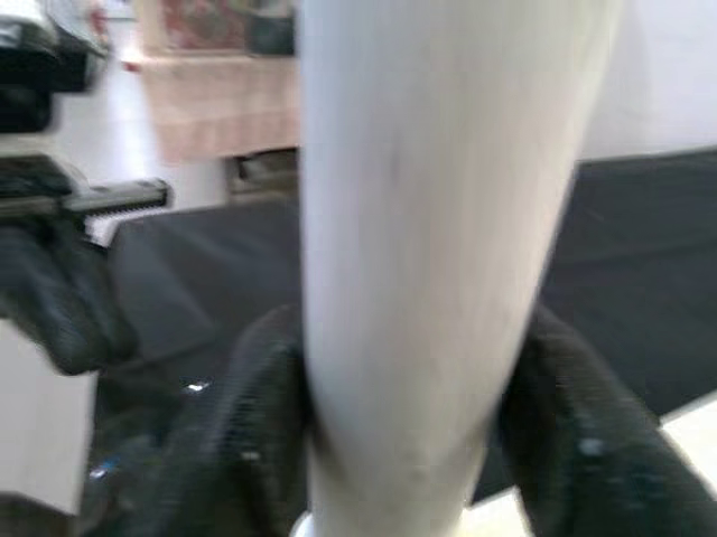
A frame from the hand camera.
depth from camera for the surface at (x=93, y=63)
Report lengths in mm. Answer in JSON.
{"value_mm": 203}
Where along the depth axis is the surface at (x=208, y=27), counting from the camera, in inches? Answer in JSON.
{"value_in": 34.0}
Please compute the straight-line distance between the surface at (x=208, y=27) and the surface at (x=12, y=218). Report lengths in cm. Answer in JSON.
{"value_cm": 82.9}
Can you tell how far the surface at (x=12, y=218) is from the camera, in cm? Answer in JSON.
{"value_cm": 17.4}
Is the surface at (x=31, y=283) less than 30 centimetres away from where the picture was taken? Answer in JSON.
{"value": true}
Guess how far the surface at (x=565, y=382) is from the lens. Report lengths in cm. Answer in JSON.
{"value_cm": 6.2}
